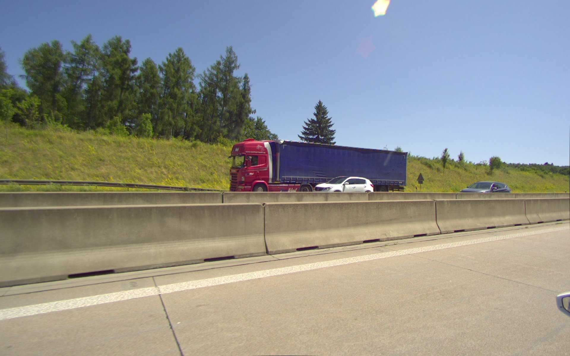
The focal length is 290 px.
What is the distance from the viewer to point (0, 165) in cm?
2221

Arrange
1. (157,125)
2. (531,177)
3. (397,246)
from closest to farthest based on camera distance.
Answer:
1. (397,246)
2. (157,125)
3. (531,177)

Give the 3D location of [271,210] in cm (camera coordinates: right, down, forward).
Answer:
(-33, 64, 632)

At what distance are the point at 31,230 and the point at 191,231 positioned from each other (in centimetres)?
228

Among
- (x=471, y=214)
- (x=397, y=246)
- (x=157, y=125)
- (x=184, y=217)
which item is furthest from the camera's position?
(x=157, y=125)

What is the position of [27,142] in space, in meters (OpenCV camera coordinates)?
(-22.59, -3.15, 25.45)

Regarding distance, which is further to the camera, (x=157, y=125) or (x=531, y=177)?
(x=531, y=177)

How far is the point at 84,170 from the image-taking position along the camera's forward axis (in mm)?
24451

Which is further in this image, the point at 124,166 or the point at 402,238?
the point at 124,166

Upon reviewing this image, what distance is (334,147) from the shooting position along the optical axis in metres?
23.0

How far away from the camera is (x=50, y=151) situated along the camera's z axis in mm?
25438

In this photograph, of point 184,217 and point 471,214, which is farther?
point 471,214

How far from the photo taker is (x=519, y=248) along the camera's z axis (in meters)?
6.96

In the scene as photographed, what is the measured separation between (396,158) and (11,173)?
102 feet

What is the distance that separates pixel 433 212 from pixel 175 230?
7.75 meters

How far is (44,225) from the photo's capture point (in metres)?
4.31

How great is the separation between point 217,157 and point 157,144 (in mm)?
6415

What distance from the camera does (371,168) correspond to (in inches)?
986

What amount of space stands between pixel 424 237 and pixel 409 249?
180 cm

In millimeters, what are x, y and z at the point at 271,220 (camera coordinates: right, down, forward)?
(-338, 834, 6290)

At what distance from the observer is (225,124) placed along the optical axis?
73658 mm

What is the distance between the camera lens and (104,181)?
2068 cm

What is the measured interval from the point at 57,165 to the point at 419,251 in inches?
1118
